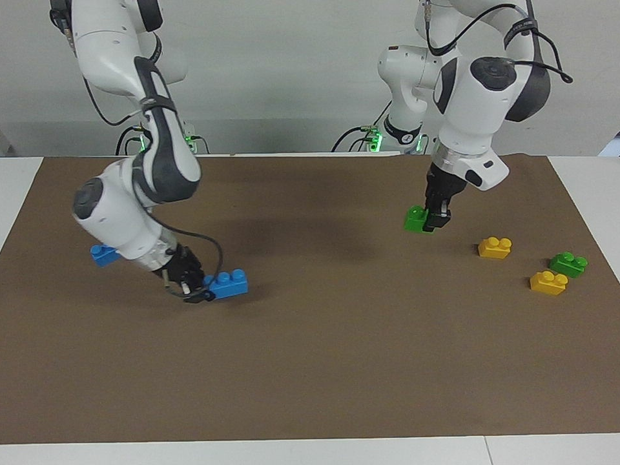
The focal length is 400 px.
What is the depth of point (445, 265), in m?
1.02
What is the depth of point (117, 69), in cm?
67.3
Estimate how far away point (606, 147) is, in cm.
219.1
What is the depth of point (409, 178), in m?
1.19
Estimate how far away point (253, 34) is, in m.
1.56
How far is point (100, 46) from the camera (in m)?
0.68
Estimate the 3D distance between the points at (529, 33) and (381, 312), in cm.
62.5
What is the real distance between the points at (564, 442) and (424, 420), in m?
0.28
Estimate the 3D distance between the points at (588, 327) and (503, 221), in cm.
32.6
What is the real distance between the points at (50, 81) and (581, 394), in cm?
208.3
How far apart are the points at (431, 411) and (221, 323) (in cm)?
48.7
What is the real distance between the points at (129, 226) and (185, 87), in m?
1.29
